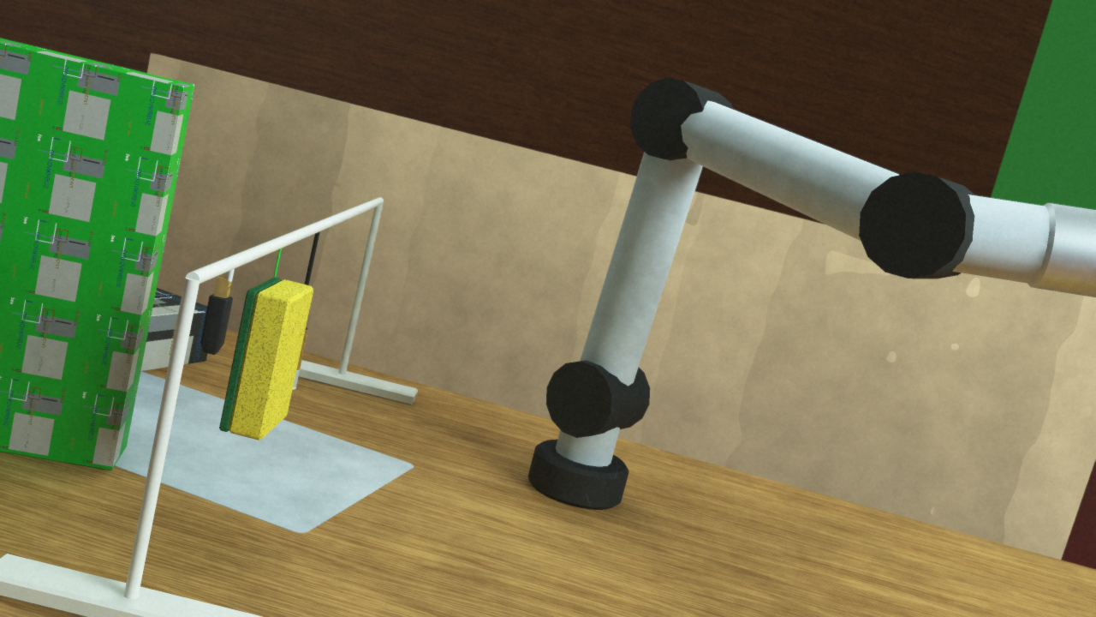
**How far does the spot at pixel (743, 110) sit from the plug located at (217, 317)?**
174.1 inches

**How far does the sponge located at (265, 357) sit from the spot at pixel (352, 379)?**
17.4 inches

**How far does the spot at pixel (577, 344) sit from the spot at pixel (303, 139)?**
17.6 inches

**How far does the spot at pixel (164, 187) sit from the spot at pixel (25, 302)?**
5.0 inches

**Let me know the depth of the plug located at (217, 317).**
26.7 inches

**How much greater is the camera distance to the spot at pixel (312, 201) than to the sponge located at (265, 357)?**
30.0 inches

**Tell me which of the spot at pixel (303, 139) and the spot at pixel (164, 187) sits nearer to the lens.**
the spot at pixel (164, 187)

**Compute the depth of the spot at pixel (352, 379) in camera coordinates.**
46.3 inches

